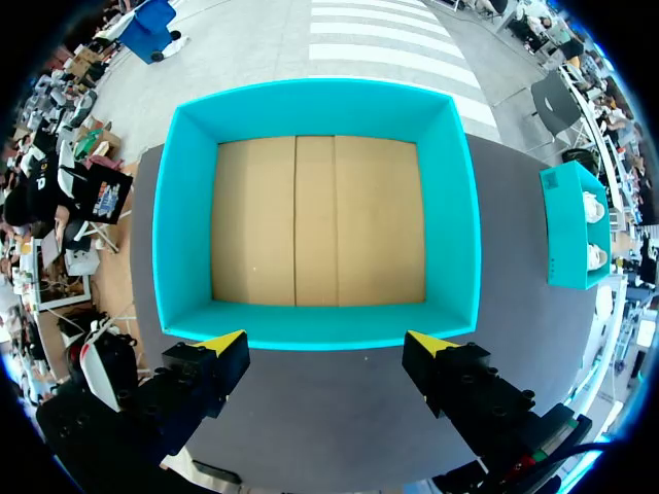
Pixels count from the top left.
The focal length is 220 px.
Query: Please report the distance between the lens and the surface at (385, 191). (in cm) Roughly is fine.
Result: 33 centimetres
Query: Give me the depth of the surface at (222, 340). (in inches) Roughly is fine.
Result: 4 inches
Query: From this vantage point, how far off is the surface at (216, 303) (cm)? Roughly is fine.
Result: 32 centimetres
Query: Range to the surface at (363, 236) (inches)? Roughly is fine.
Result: 13 inches
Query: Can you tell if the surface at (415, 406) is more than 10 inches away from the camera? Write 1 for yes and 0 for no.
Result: 1
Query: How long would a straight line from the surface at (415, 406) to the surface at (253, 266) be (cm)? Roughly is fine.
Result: 42 centimetres
